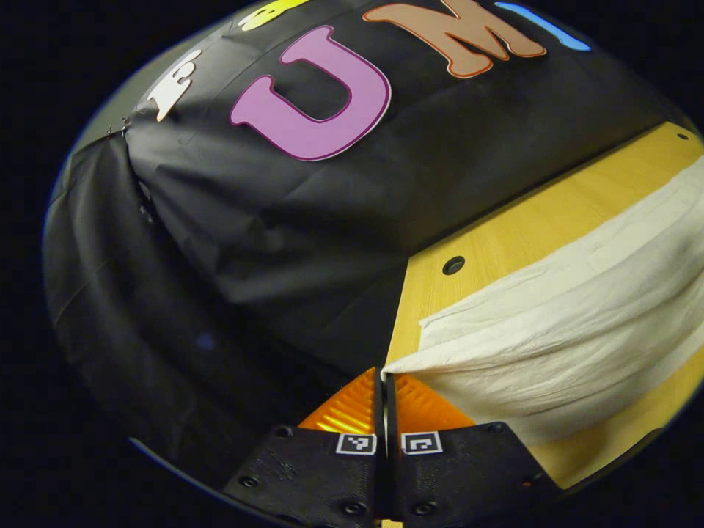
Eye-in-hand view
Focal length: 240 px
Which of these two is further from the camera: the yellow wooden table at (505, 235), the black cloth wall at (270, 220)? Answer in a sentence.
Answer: That's the black cloth wall.
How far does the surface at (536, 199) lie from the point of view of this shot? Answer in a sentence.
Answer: It's roughly 37.2 centimetres from the lens.
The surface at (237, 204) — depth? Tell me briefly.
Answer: Maybe 50.4 centimetres.
